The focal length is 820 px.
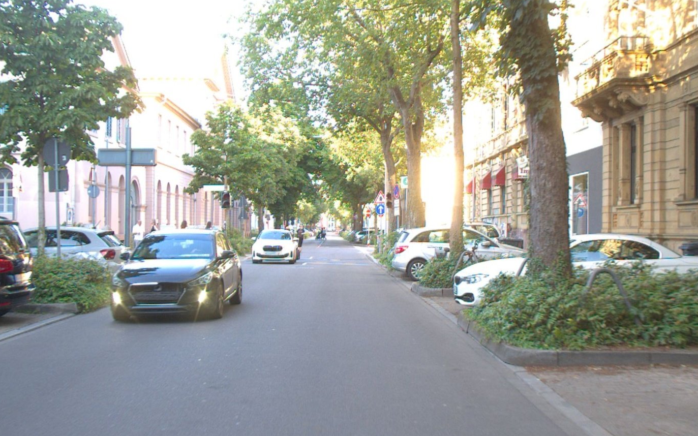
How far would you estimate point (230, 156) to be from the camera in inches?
2149

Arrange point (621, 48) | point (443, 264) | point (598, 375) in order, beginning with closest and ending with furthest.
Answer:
point (598, 375)
point (443, 264)
point (621, 48)

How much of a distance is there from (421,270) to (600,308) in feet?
35.0

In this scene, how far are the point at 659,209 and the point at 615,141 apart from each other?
4122 millimetres

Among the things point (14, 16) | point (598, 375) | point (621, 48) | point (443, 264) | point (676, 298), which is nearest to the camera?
point (598, 375)

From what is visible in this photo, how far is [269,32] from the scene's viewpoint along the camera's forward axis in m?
20.1

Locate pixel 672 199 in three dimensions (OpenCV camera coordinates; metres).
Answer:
(8.25, -0.43, 20.96)

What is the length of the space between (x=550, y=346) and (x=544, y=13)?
3800 mm

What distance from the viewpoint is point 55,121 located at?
1553 cm

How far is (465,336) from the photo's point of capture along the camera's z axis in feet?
37.6

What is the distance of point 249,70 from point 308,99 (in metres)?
3.23

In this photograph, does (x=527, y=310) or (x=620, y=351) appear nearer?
(x=620, y=351)

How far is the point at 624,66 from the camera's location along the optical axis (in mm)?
21863

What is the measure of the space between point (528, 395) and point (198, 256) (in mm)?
7843

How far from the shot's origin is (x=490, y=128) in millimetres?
45746

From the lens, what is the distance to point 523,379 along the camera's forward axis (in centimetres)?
829

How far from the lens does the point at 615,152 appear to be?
25.1 metres

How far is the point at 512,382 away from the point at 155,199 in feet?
152

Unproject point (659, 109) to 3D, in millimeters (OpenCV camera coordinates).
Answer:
(8134, -2728, 21599)

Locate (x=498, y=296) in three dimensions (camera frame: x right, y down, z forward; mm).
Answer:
(2155, 1067, 11815)

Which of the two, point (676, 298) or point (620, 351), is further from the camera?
point (676, 298)

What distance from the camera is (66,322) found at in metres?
13.6

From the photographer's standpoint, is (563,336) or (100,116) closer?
(563,336)
